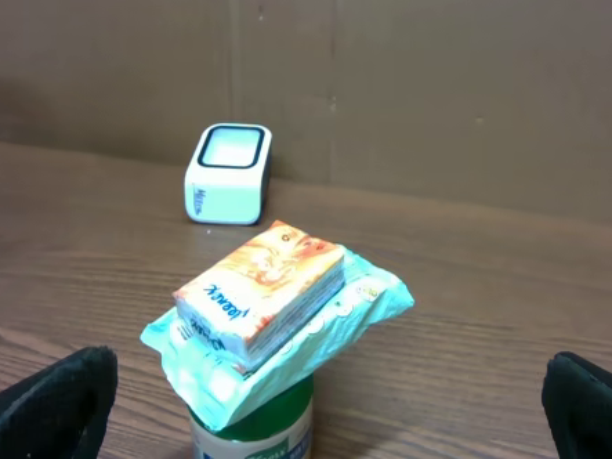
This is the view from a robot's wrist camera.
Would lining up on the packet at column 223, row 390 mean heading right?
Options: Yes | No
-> No
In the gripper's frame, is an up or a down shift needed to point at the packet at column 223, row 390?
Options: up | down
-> down
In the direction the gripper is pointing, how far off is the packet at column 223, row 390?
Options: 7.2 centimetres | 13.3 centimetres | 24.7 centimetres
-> 7.2 centimetres
